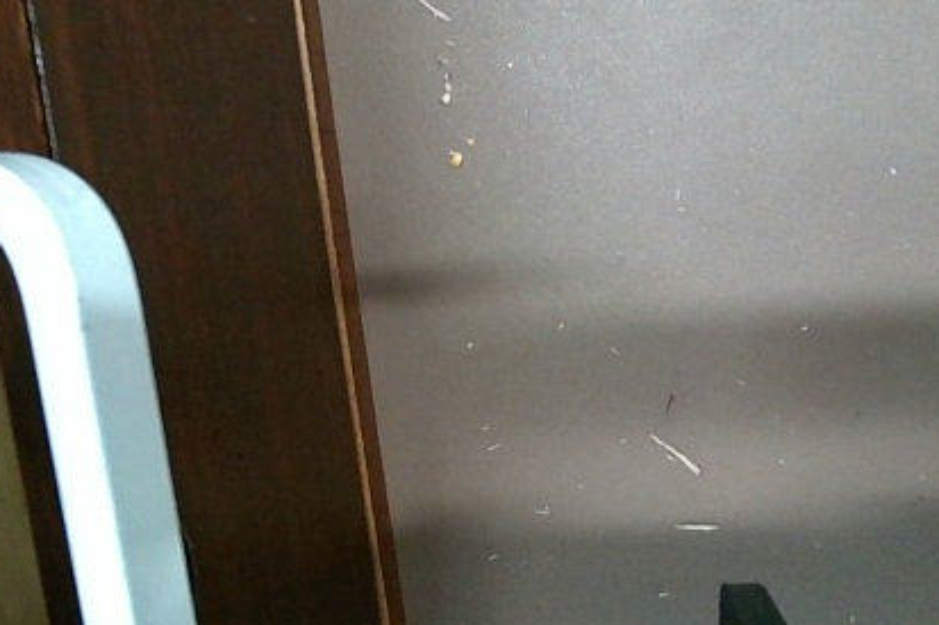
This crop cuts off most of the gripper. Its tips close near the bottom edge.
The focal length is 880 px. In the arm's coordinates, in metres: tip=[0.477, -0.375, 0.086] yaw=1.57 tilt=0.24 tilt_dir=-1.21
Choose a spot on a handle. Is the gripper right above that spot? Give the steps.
Handle: pixel (96, 478)
Going straight down, the gripper lands at: (561, 438)
Offset right in the image ≈ -0.026 m
Offset up in the image ≈ 0.050 m (as if seen from straight overhead; perspective puts the point's pixel below the landing spot)
Image right, in the arm's axes = (cos(yaw), sin(yaw)) = (cos(1.57), sin(1.57)) = (0.001, 1.000)
Image up, in the arm's axes = (-sin(yaw), cos(yaw)) = (-1.000, 0.001)
Move = offset right · image right + offset up · image up = -0.026 · (0.001, 1.000) + 0.050 · (-1.000, 0.001) = (-0.050, -0.026) m
New position = tip + move = (0.477, -0.375) + (-0.050, -0.026) = (0.427, -0.401) m
Length of the move = √((-0.050)² + (-0.026)²) = 0.056 m
Lined up (within 0.02 m)? 0.056 ≥ 0.02, so no
